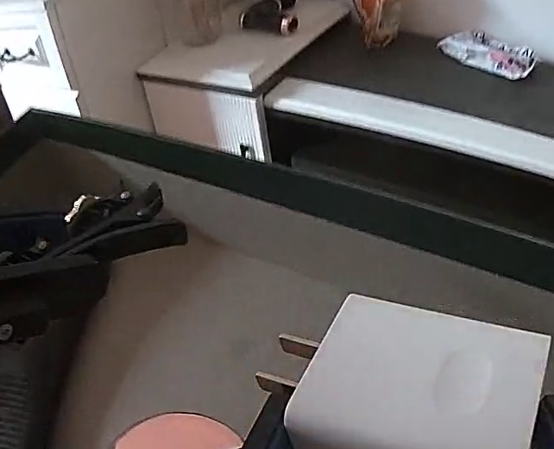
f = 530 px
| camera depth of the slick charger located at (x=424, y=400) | 9.6 cm |
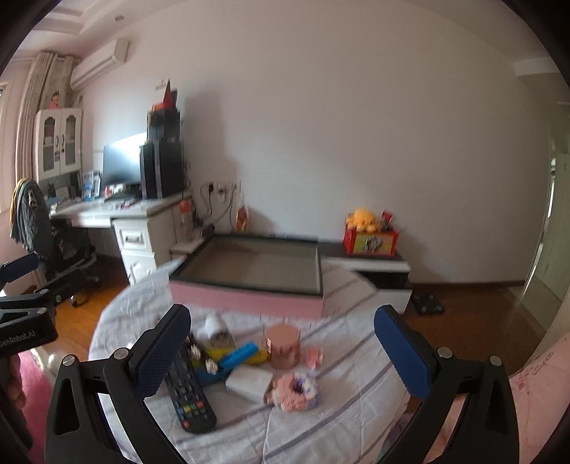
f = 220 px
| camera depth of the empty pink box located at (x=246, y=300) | 35.8 cm |
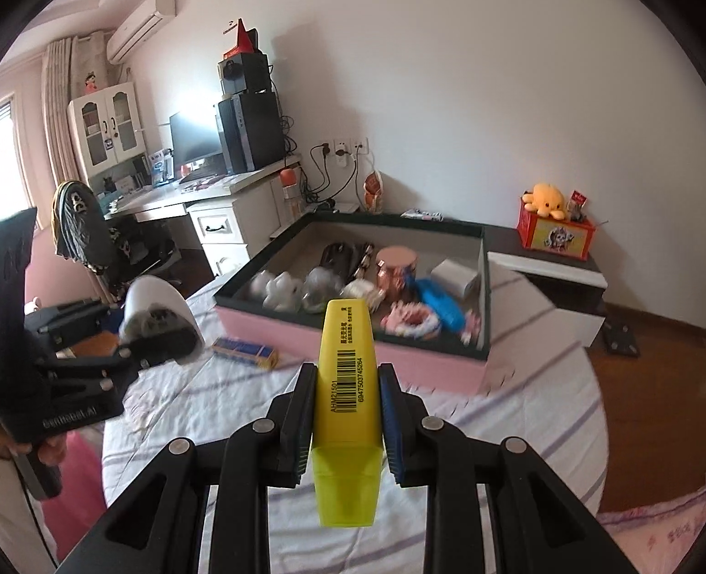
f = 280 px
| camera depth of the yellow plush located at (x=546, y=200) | 87.7 cm |
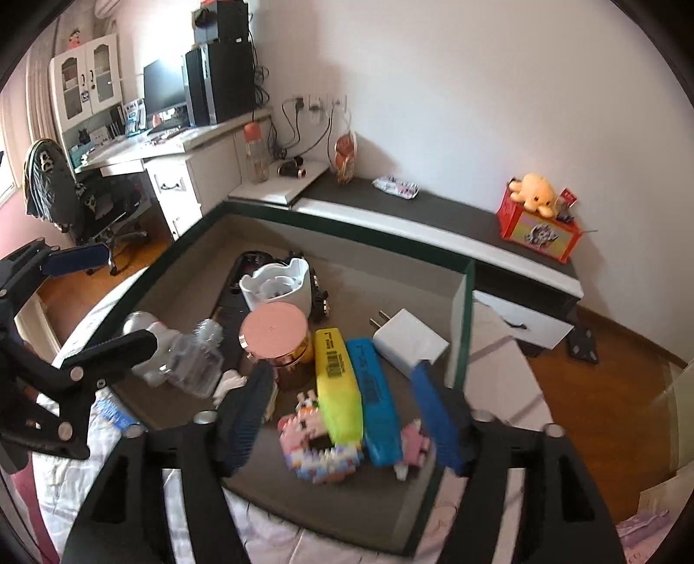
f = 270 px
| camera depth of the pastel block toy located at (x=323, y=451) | 14.8 cm |
